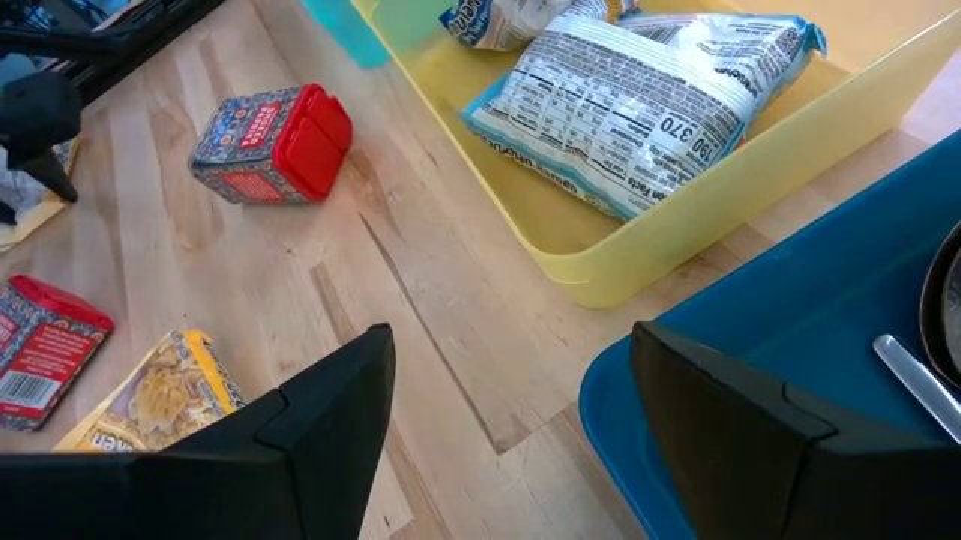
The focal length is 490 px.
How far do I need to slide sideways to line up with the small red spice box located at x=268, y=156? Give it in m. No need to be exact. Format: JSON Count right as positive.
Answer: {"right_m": -0.13}
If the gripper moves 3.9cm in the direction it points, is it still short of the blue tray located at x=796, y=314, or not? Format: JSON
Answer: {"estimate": true}
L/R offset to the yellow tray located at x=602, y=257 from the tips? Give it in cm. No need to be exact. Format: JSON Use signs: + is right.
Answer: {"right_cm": 3}
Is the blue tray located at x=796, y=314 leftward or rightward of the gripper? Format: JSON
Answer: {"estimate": "right"}
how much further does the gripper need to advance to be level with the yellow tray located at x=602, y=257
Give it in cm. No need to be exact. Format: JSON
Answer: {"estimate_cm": 6}
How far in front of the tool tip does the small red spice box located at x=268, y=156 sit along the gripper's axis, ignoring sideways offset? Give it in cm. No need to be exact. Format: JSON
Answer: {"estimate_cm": 19}
